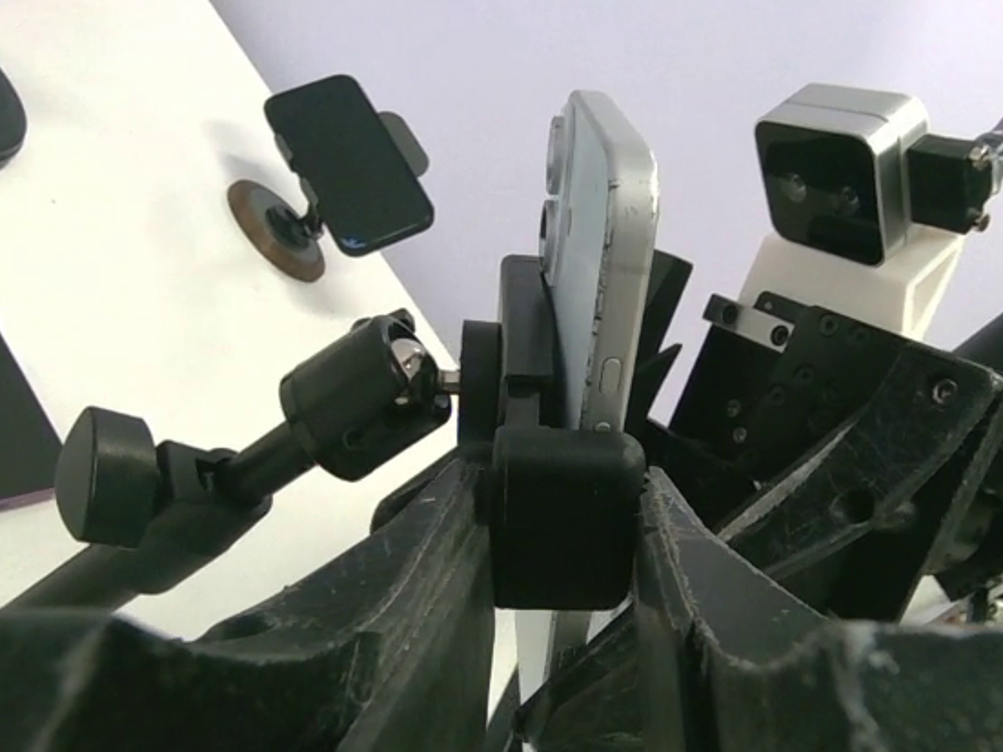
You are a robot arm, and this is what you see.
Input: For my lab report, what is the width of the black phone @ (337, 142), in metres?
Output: That'd be about 0.075 metres.
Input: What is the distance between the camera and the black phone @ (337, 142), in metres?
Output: 0.579 metres, roughly.
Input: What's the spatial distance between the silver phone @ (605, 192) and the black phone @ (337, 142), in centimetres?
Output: Roughly 52.3 centimetres.
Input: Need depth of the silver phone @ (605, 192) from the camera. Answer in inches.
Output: Looks like 4.6 inches.
